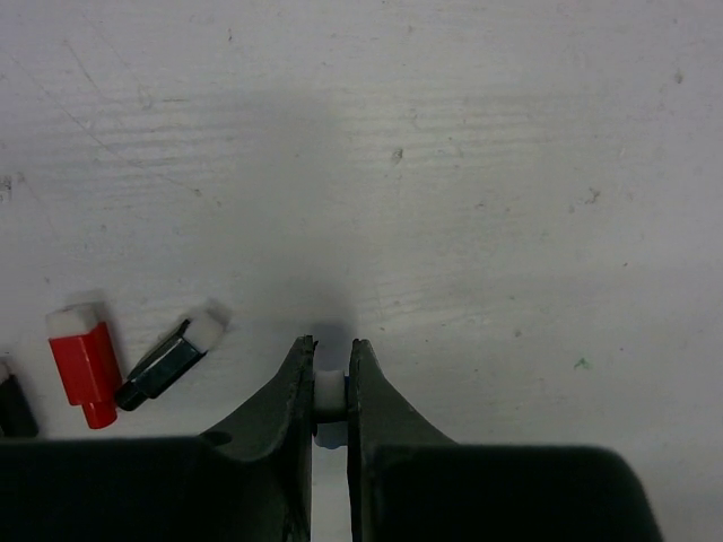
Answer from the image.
What's the distance to the surface at column 131, row 143 from the camera position? Tell me briefly. About 13.3 centimeters.
What's the distance to the surface at column 295, row 449 from the camera position? Tell me briefly. About 8.6 centimeters.
What's the distance to the surface at column 159, row 402 from the camera position? Tell me briefly. About 15.5 centimeters.
What's the distance to the surface at column 486, row 232 from the camera position? Tell me briefly. About 15.7 centimeters.
What's the distance to the surface at column 97, row 186 from the camera position? Tell me briefly. About 13.4 centimeters.
What's the distance to the surface at column 632, row 324 from the camera position? Tell me briefly. About 17.7 centimeters.
Estimate depth: the surface at column 166, row 248. Tell me briefly. Roughly 14.2 centimeters from the viewpoint.
